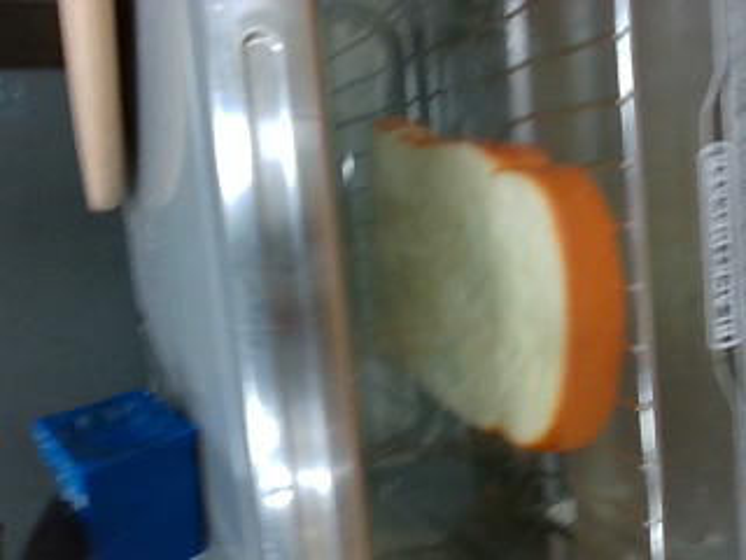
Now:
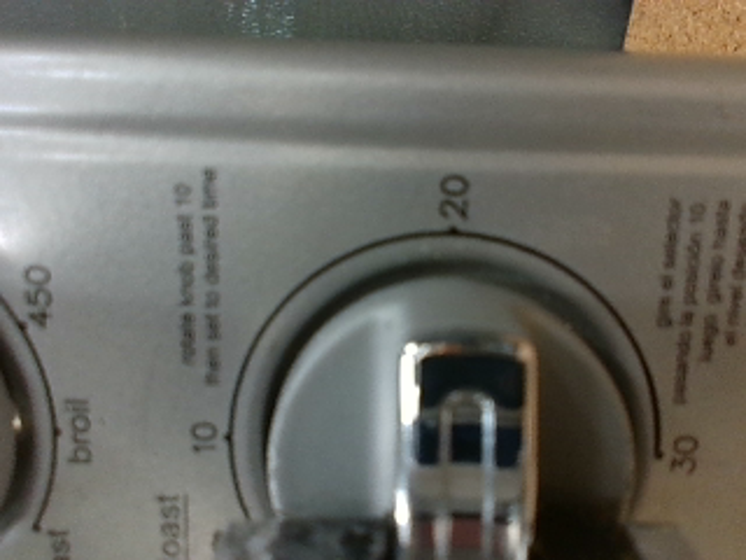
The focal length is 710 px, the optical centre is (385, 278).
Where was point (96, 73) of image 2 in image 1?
out of view
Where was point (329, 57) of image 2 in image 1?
out of view
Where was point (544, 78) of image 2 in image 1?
out of view
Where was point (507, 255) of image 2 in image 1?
out of view
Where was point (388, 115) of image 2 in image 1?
out of view
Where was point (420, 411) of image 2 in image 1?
out of view
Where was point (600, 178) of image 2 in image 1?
out of view
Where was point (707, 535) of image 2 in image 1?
out of view
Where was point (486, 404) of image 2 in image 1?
out of view
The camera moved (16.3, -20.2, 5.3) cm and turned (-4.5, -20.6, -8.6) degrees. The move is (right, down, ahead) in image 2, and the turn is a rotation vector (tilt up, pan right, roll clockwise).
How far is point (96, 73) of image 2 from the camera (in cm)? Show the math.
Same point in image 1: out of view, so can't triangulate
Estimated depth ~ 6.7 cm
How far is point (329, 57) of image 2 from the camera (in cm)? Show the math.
Same point in image 1: out of view, so can't triangulate
Estimated depth ~ 6.6 cm
